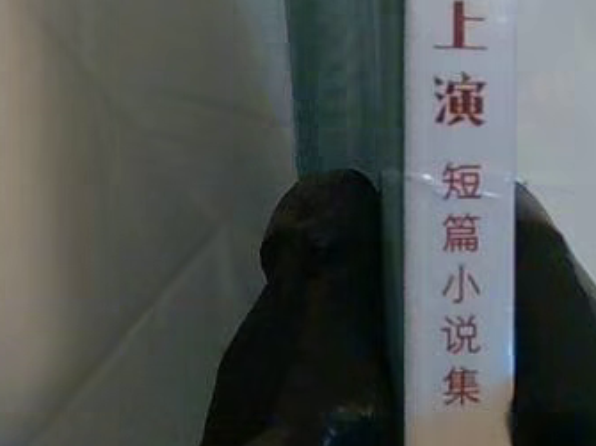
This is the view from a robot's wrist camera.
Input: Estimate how far from the lens the point at 249,128 is. (Unit: millimeters) A rough figure will do. Format: JSON
Output: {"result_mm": 198}
Input: How far back from the lens is the point at 15,334 in millimeters? A rough figure will do. Format: JSON
Output: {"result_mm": 158}
Input: Between the point at 144,55 and the point at 401,25, which is nearer the lens? Format: JSON
Output: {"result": "point at 401,25"}
Input: Estimate the camera's range to the point at 438,256. (Unit: millimeters) A rough figure will do. Format: JSON
Output: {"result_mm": 61}
Input: The point at 114,379 — depth in millimeters? A rough figure will do. Format: JSON
Output: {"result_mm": 167}
Input: Camera-to-point at 125,242 range in millimeters? A rough figure will do. Format: JSON
Output: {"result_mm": 174}
